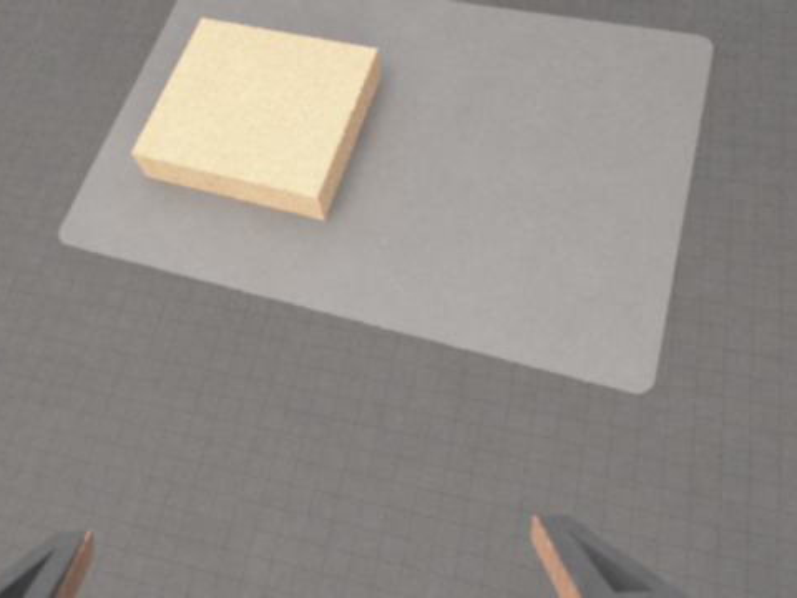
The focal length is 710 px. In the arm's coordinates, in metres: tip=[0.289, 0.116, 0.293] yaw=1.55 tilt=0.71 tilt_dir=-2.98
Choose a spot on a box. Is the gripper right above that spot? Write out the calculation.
Box: pixel (261, 117)
Where the gripper would land if lowered straight down: (398, 583)
Error right in the picture ≈ -0.060 m
Error up in the picture ≈ 0.260 m
Picture right, in the arm's axes = (cos(yaw), sin(yaw)) = (cos(1.55), sin(1.55)) = (0.021, 1.000)
Picture up, in the arm's axes = (-sin(yaw), cos(yaw)) = (-1.000, 0.021)
Move = error right × picture right + error up × picture up = -0.060 × (0.021, 1.000) + 0.260 × (-1.000, 0.021) = (-0.261, -0.055) m
Target = tip + move = (0.289, 0.116) + (-0.261, -0.055) = (0.028, 0.061) m
Distance to move = √((-0.261)² + (-0.055)²) = 0.267 m
Lined up (within 0.02 m)? 0.267 ≥ 0.02, so no
